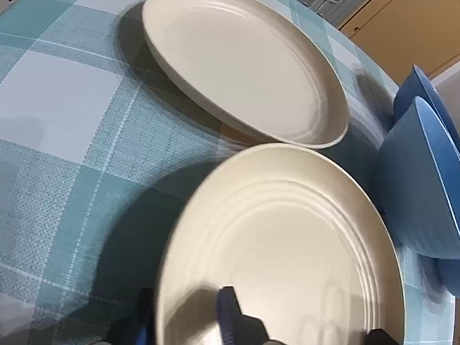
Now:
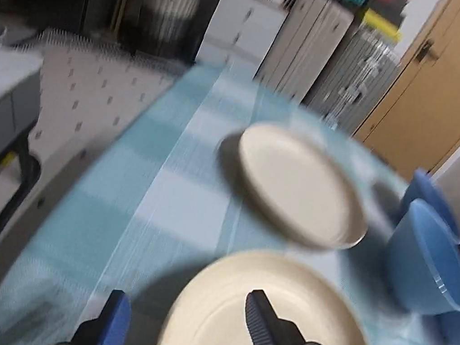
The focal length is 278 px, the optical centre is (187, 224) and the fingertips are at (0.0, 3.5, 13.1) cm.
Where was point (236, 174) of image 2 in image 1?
[141, 48]
